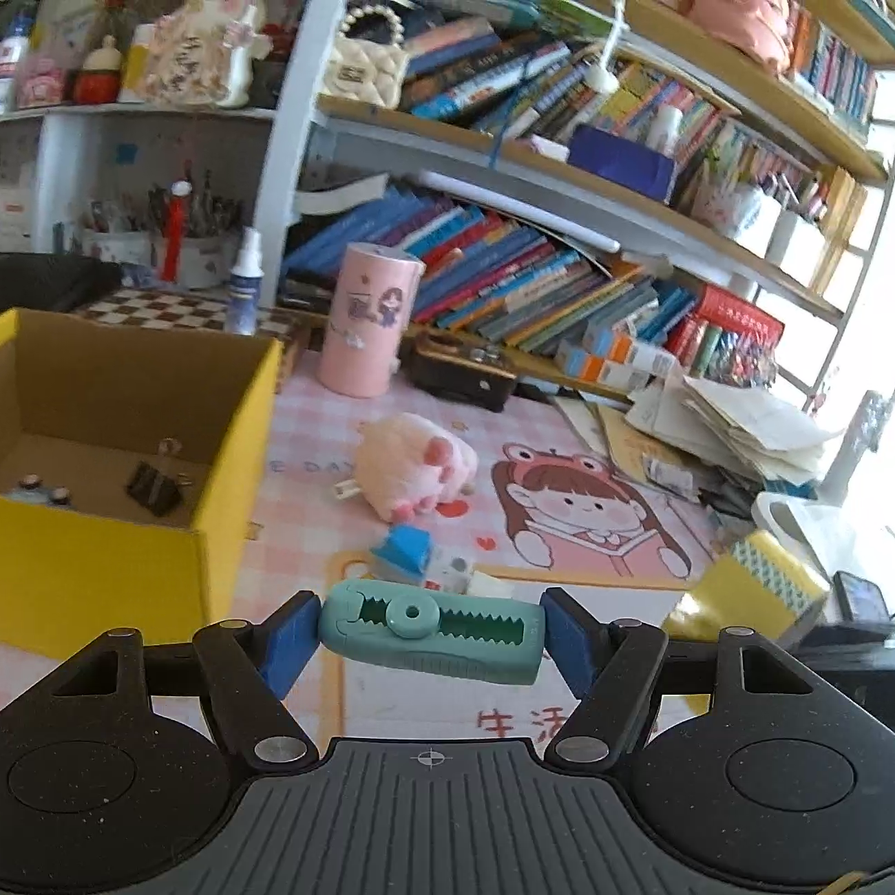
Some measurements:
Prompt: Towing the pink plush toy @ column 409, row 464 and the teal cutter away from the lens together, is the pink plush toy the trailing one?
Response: no

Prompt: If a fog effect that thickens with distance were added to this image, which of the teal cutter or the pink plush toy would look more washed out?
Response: the pink plush toy

